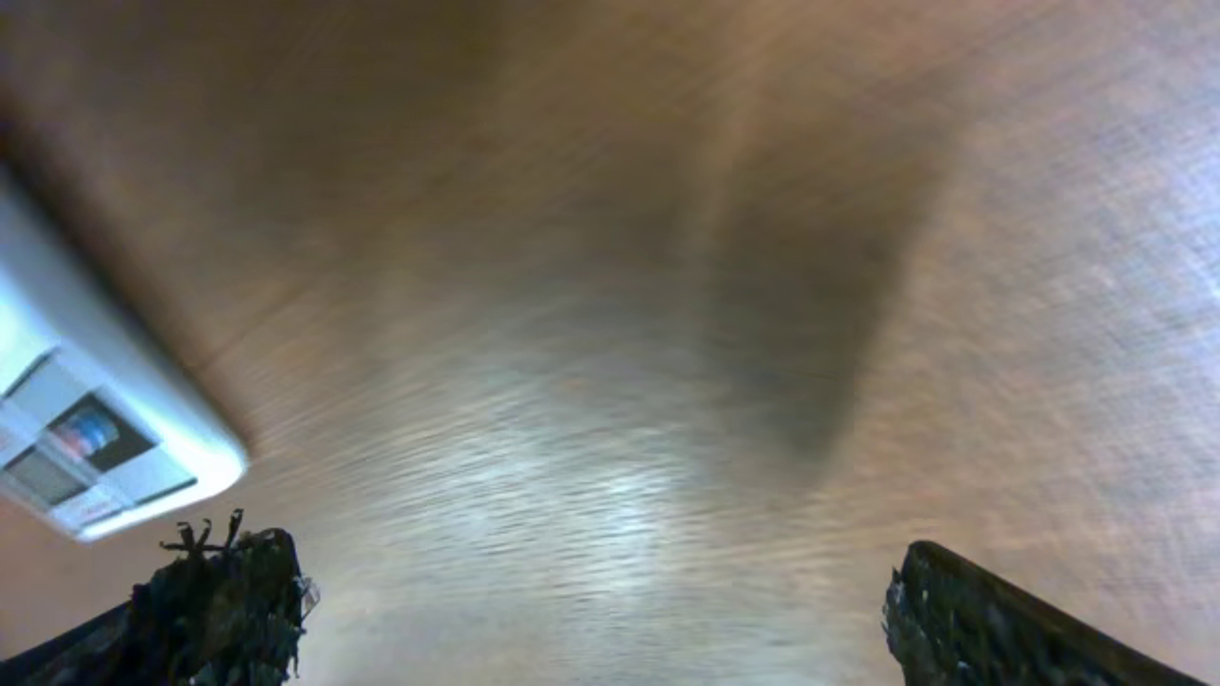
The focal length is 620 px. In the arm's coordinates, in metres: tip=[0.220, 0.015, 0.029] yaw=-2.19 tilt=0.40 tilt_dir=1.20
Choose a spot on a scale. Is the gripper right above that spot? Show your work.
Scale: pixel (121, 448)
Going straight down, the gripper lands at: (682, 418)
Gap right in the image ≈ -0.184 m
Gap up in the image ≈ -0.055 m
Image right, in the arm's axes = (cos(yaw), sin(yaw)) = (cos(-2.19), sin(-2.19)) = (-0.580, -0.814)
Image up, in the arm's axes = (-sin(yaw), cos(yaw)) = (0.814, -0.580)
Move = gap right × image right + gap up × image up = -0.184 × (-0.580, -0.814) + (-0.055) × (0.814, -0.580) = (0.062, 0.182) m
Goal = tip + move = (0.220, 0.015) + (0.062, 0.182) = (0.282, 0.197) m
Length of the move = √(0.062² + 0.182²) = 0.192 m
Lined up (within 0.02 m)? 0.192 ≥ 0.02, so no
